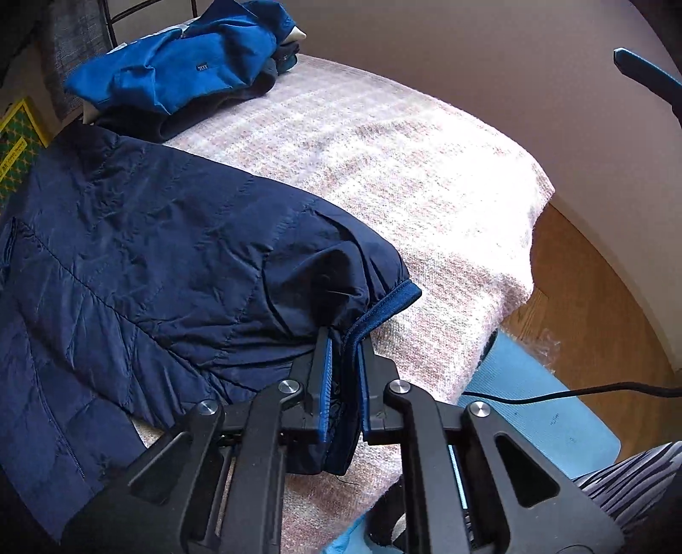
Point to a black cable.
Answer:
[554, 394]

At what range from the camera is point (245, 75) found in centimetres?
23.3

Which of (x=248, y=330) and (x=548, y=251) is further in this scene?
(x=548, y=251)

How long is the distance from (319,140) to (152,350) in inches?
8.59

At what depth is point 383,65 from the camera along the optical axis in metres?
0.729

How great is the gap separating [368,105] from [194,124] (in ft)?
0.685

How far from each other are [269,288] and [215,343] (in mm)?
39

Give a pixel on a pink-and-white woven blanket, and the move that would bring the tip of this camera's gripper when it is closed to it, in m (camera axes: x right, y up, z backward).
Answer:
(384,171), offset (0.035, 0.117, -0.076)

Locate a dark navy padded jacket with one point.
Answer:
(149, 239)

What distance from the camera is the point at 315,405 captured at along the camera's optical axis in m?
0.071

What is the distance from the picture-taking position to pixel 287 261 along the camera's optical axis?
0.130m

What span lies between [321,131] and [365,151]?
55 millimetres

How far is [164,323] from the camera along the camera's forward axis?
114 mm

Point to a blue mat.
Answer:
[535, 409]

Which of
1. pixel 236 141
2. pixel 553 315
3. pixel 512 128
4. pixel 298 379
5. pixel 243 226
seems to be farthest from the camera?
pixel 512 128

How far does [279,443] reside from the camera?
0.181 feet

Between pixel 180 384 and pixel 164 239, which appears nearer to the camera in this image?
pixel 180 384

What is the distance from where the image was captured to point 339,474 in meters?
0.088

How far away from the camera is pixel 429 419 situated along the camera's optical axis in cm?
6.1

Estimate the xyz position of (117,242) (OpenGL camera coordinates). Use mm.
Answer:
(-160, 20, -136)

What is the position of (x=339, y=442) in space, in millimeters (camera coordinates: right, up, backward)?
(-1, -72, -93)
